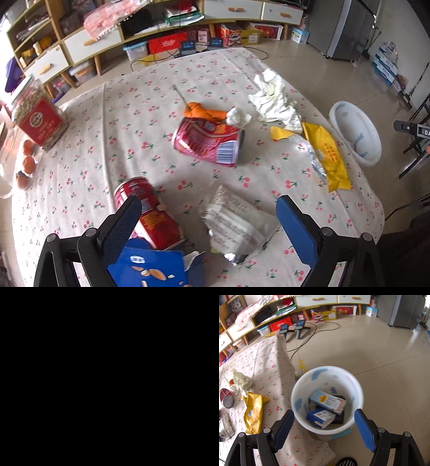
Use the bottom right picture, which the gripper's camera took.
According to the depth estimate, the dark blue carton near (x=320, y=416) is 9.9 inches from the camera.
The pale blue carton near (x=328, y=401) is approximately 2.0 inches in width.
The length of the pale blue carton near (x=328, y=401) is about 4.9 inches.
